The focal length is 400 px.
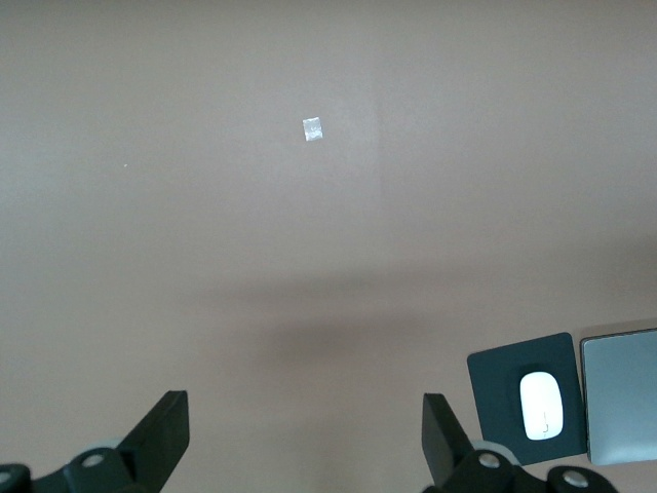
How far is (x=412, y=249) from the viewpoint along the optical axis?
59.0cm

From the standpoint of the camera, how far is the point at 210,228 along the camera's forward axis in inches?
23.34

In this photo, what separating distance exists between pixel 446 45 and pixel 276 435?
63.8 centimetres

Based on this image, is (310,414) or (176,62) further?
(310,414)

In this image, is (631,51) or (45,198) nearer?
(631,51)

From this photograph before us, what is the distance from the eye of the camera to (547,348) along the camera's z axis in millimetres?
606

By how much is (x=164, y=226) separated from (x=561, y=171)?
58.5 centimetres

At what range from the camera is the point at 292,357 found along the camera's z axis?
0.62 m

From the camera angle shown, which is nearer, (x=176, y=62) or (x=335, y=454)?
(x=176, y=62)

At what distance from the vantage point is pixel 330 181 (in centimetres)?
57.8

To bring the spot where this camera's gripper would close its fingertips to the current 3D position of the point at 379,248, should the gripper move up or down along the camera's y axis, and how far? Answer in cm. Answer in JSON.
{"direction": "up", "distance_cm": 6.7}

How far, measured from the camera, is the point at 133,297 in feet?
2.00

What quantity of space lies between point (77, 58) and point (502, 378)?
0.79 m

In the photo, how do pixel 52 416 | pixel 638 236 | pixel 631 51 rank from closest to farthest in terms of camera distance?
pixel 631 51 → pixel 638 236 → pixel 52 416

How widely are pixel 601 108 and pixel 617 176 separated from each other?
0.324ft

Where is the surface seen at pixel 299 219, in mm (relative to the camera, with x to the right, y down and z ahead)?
(-48, -47, 587)

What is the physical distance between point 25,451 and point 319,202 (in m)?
0.64

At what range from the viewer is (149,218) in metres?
0.59

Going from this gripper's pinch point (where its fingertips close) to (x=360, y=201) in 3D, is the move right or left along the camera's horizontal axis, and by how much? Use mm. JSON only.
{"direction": "right", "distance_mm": 53}

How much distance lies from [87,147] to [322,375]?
490 mm

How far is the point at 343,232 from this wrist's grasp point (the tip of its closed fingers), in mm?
435

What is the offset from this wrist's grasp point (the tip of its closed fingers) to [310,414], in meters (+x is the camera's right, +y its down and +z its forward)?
(-0.023, 0.198, 0.468)

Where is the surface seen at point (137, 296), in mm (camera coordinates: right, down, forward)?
(-300, 70, 611)

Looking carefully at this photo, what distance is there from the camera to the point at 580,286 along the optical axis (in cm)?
59.1

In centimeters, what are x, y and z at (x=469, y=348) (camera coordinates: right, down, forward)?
(21.2, 15.0, 61.0)

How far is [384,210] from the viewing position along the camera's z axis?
1.910ft

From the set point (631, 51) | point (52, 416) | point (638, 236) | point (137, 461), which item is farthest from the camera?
point (52, 416)
